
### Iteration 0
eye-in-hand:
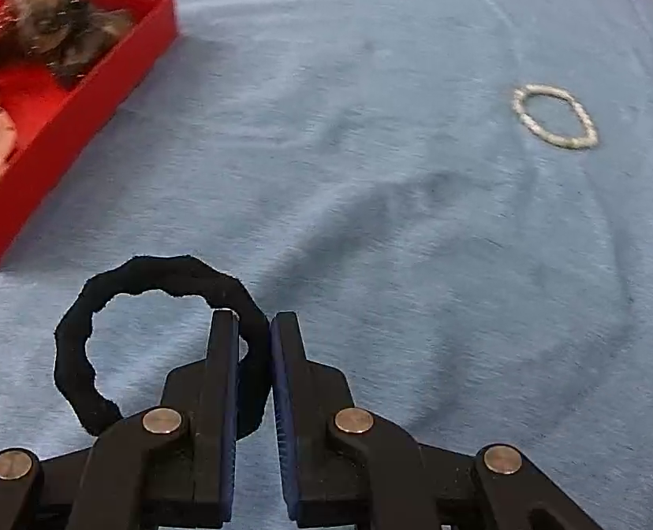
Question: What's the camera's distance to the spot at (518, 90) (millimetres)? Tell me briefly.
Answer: Somewhere near 298 mm.

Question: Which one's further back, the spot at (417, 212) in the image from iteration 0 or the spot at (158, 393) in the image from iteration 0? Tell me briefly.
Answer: The spot at (417, 212) in the image from iteration 0 is deeper.

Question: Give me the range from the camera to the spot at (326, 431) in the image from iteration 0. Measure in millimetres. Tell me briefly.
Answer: It's roughly 83 mm from the lens.


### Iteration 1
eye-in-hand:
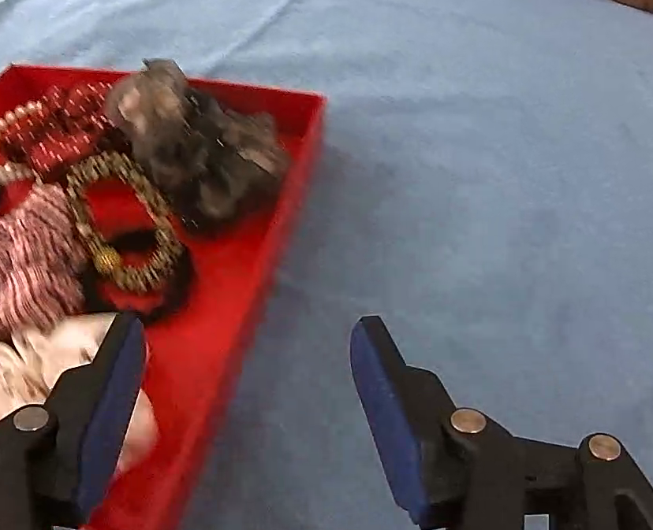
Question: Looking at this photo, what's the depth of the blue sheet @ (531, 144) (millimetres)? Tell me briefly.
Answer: 281 mm from the camera.

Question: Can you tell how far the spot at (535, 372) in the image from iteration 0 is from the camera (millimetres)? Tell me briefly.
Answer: It's about 185 mm away.

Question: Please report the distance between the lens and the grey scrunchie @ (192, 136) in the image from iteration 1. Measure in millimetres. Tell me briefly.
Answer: Approximately 215 mm.

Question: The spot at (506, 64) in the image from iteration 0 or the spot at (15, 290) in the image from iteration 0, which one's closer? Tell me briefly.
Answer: The spot at (15, 290) in the image from iteration 0 is in front.

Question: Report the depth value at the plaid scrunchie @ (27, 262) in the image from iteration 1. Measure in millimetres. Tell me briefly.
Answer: The camera is 187 mm from the plaid scrunchie @ (27, 262) in the image from iteration 1.

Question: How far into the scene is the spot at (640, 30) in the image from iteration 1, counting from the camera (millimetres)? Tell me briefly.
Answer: 371 mm, roughly.

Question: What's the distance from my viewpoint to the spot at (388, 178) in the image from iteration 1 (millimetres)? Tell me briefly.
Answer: 267 mm from the camera.

